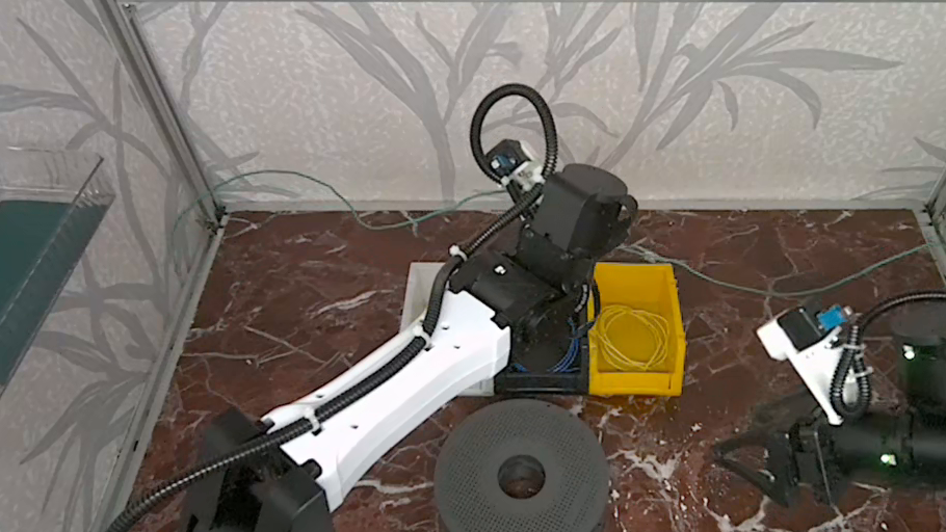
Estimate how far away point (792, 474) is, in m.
0.572
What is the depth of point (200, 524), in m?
0.498
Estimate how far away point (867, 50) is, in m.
1.071
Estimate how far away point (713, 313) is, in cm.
110.7
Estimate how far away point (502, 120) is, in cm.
115.7
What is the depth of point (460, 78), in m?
1.099
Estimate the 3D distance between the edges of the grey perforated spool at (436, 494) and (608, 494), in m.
0.194
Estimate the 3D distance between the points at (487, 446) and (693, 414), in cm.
28.5
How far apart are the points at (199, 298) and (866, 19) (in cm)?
102.5
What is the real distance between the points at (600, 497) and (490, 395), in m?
0.206
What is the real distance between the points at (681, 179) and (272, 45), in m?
0.648
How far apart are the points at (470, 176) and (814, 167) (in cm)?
55.6
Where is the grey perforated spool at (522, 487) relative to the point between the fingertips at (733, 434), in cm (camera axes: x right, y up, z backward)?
-19.1, -12.0, -26.4
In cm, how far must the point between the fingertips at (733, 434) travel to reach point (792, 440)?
10.4
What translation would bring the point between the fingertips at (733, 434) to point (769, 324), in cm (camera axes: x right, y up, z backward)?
1.3, 10.0, 6.4
